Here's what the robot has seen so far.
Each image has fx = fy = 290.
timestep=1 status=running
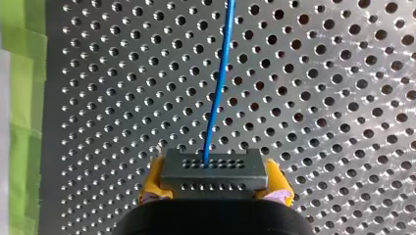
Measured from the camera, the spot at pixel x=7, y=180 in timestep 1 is 36.7 cm away.
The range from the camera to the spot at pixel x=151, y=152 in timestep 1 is 30.9 cm.
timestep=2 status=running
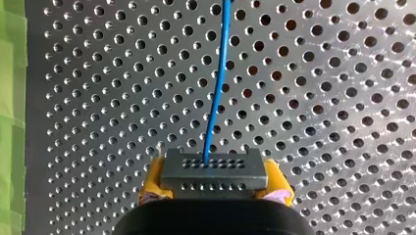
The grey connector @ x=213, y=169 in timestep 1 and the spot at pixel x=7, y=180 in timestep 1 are 35.7 cm apart.
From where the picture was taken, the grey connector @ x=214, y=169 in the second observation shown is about 12.0 cm away.
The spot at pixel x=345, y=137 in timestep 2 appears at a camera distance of 25.3 cm.
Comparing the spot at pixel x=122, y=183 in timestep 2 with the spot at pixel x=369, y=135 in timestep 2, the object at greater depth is the spot at pixel x=122, y=183 in timestep 2.
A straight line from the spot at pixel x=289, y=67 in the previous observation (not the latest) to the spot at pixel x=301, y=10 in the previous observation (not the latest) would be 4.6 cm long.
